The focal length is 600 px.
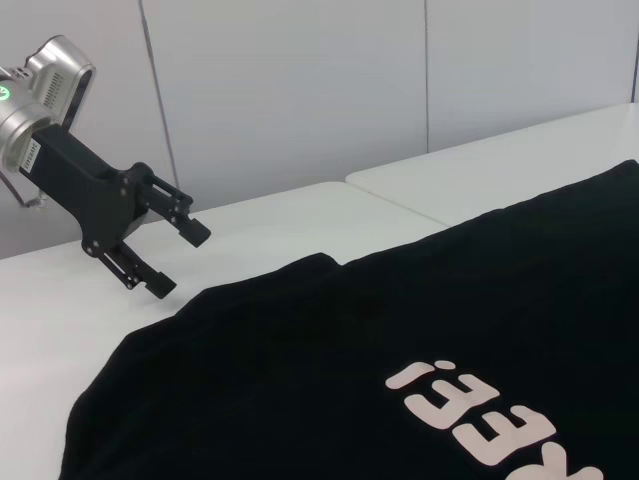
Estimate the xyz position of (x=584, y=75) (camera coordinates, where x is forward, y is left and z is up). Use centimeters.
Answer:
(102.3, -43.4, 27.8)

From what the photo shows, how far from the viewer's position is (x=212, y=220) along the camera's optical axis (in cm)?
73.2

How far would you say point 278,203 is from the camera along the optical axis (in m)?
0.769

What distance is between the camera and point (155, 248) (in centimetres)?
66.3

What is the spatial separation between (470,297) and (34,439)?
0.329m

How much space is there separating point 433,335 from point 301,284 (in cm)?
13.3

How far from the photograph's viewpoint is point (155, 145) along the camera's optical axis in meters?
0.802

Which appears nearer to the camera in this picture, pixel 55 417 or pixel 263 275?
pixel 55 417

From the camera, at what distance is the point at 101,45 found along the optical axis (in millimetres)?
742

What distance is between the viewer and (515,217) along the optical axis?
0.632 metres

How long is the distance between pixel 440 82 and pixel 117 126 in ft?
1.576

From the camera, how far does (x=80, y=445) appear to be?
1.182ft

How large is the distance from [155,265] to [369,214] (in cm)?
24.5

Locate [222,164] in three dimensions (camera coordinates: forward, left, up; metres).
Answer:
(0.845, 0.144, 0.107)

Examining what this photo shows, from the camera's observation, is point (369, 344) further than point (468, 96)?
No

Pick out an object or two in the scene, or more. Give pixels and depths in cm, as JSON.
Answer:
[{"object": "pale wall", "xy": [301, 90], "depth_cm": 85.5}, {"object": "shirt", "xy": [399, 331], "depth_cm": 44.9}]

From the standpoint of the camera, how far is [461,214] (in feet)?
2.190

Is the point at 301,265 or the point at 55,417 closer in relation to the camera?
the point at 55,417
